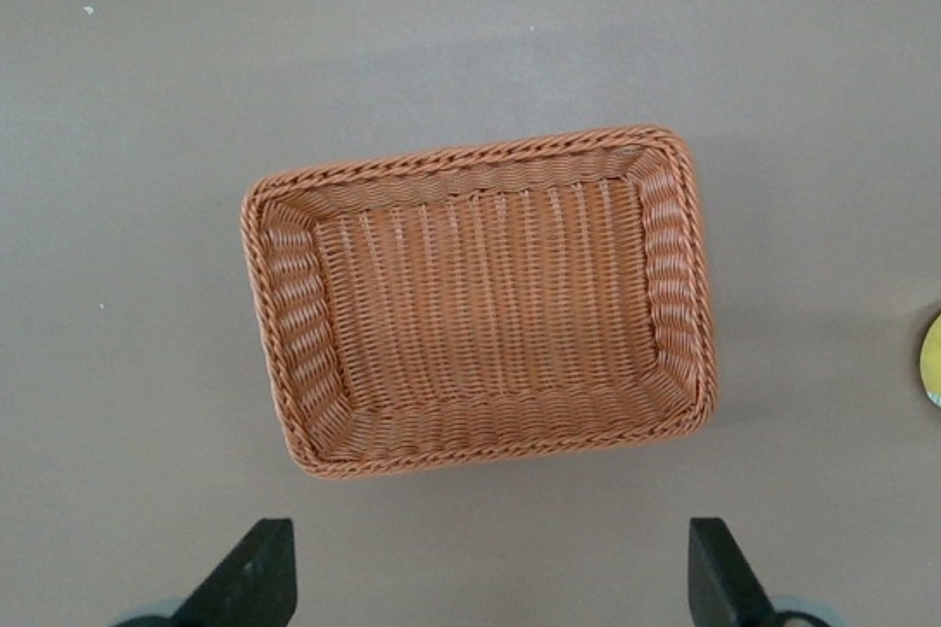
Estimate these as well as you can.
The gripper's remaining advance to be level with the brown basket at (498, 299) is 40cm.
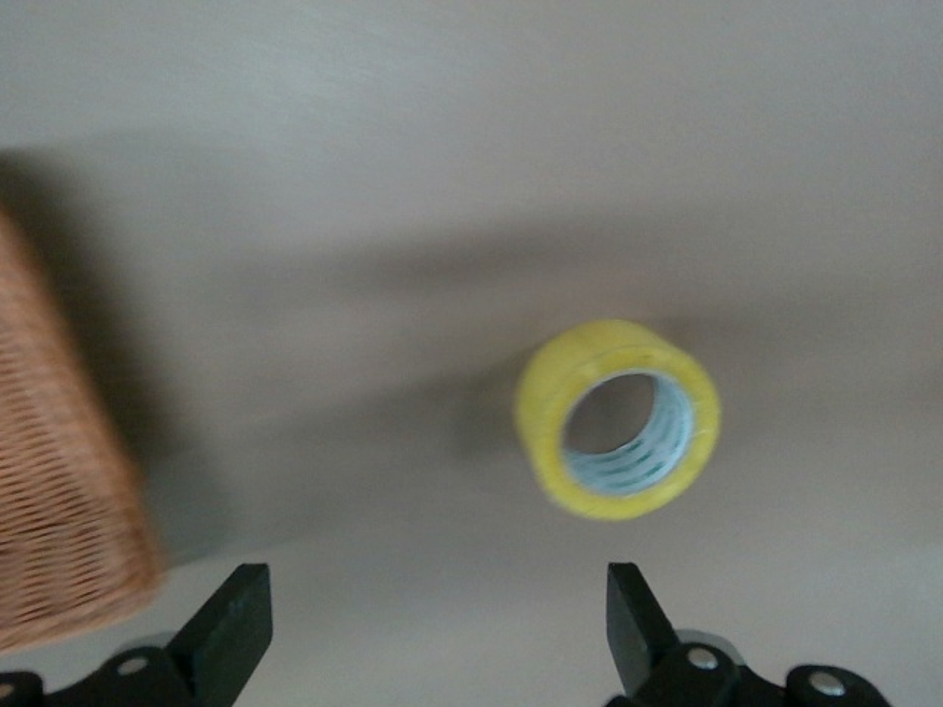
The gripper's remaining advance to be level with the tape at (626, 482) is 17cm.
